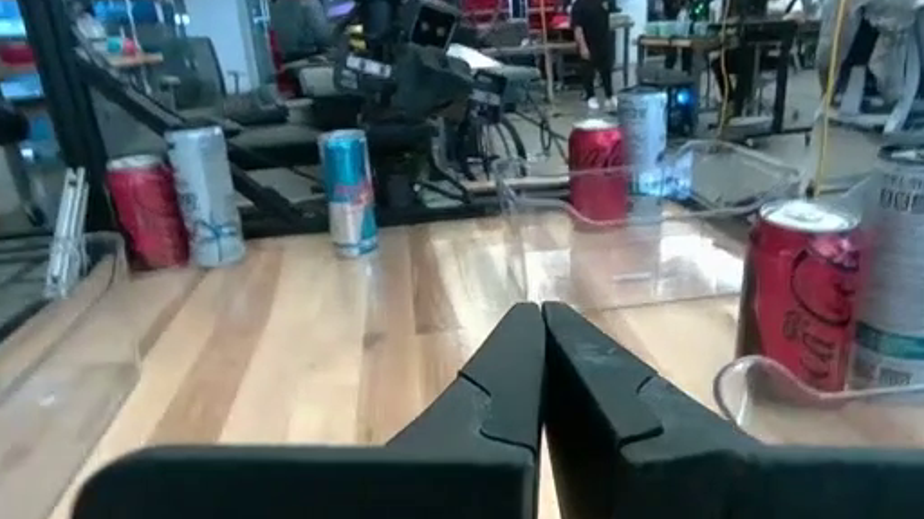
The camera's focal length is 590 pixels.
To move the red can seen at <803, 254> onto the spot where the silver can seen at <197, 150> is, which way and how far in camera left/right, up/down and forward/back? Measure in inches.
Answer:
left: 18.8, then up: 3.8, then forward: 10.8
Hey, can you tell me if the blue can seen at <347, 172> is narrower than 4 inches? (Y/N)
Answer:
Y
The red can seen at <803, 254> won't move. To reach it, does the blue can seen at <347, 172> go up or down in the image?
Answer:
down
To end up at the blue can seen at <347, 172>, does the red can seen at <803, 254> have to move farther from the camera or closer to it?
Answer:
farther
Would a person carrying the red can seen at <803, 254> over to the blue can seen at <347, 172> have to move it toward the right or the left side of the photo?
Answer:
left
